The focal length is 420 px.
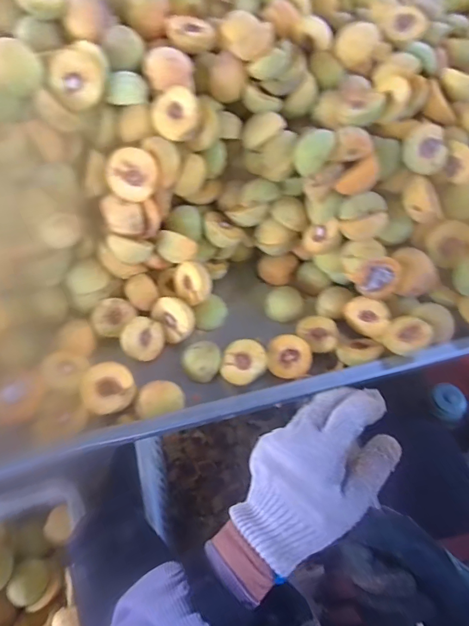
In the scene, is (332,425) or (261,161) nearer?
(332,425)

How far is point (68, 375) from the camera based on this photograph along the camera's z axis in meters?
0.575

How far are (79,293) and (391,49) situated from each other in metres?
0.600

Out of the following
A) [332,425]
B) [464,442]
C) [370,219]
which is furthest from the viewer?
[464,442]

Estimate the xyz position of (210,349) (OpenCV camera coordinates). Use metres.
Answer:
(-0.036, 0.055, 0.638)

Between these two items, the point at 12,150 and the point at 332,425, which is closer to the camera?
the point at 332,425

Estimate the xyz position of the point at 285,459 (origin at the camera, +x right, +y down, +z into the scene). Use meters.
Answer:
(0.039, 0.112, 0.322)

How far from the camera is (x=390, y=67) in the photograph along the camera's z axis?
604mm

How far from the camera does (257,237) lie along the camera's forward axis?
0.683m

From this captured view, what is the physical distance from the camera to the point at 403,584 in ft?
1.004

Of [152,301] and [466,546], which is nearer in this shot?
[466,546]

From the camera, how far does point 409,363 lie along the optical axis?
58.9 cm

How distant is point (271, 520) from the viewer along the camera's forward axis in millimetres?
316

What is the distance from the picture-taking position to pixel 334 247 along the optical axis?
65.4 centimetres

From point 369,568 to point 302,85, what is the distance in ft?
2.051

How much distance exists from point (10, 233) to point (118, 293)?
0.167 m

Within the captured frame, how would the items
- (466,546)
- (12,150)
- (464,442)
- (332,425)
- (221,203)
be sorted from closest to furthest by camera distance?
(332,425) → (466,546) → (12,150) → (221,203) → (464,442)

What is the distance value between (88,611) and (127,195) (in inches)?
19.73

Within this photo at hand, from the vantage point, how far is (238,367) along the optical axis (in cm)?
60.6

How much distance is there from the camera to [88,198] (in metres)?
0.583

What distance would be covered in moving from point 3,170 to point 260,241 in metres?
0.374

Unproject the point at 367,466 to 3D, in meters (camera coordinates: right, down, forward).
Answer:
(0.098, 0.113, 0.310)

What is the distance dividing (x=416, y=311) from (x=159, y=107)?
475 millimetres
